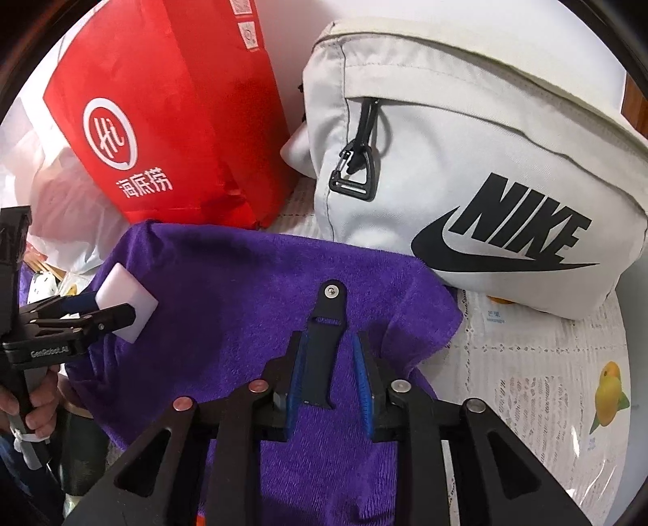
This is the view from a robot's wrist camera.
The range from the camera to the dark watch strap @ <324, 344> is 170 mm.
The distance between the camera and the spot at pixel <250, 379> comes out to 163 mm.
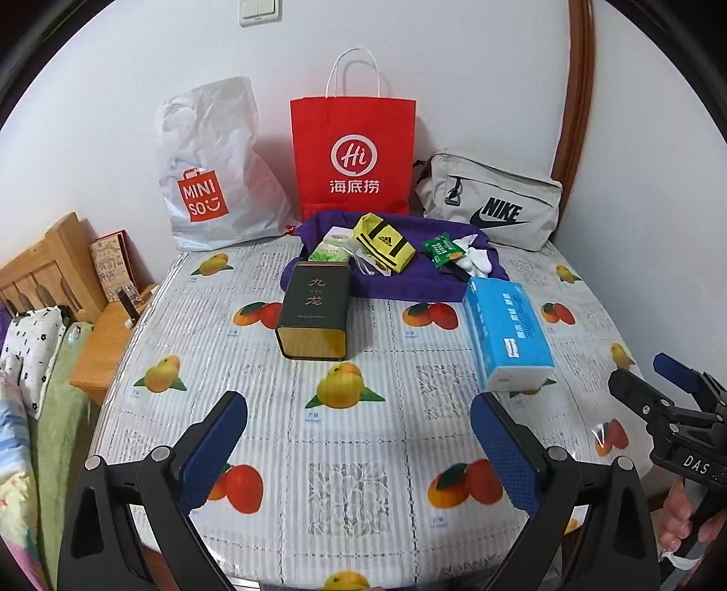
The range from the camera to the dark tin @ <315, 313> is 310 mm.
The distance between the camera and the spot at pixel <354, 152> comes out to 456 mm.
